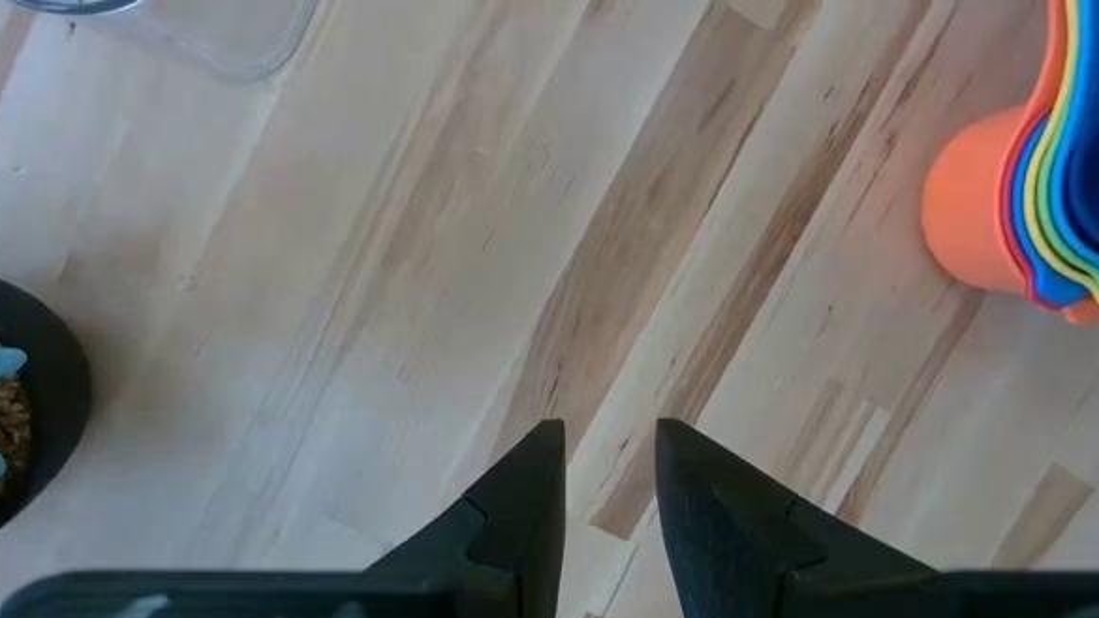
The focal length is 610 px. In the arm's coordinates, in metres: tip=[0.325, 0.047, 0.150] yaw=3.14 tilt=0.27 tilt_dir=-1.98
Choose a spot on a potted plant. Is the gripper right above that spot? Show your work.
Potted plant: at (21, 357)
Where the gripper would land: (547, 349)
Gap right in the picture ~ -0.159 m
Gap up in the picture ~ 0.009 m
Picture right, in the arm's axes = (cos(yaw), sin(yaw)) = (cos(3.14), sin(3.14)) = (-1.000, 0.002)
Picture up, in the arm's axes = (-sin(yaw), cos(yaw)) = (-0.002, -1.000)
Move = gap right * picture right + gap up * picture up = -0.159 * (-1.000, 0.002) + 0.009 * (-0.002, -1.000) = (0.159, -0.009) m
Goal = tip + move = (0.325, 0.047) + (0.159, -0.009) = (0.484, 0.038) m
Distance to move = sqrt(0.159**2 + (-0.009)**2) = 0.159 m
Lined up (within 0.02 m)? 0.159 >= 0.02, so no
